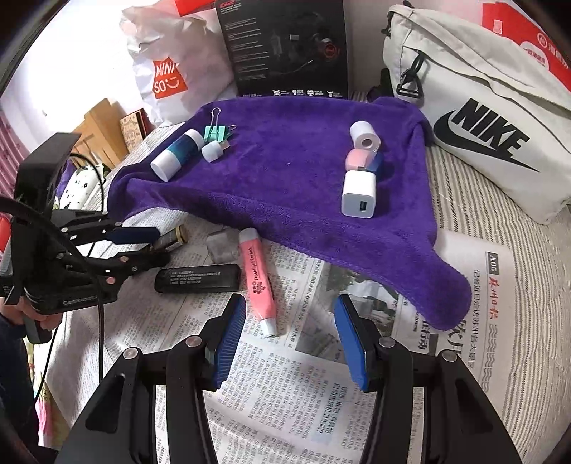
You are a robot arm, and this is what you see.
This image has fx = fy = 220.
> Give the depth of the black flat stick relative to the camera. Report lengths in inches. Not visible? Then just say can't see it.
6.3
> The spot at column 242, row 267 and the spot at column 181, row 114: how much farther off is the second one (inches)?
7.7
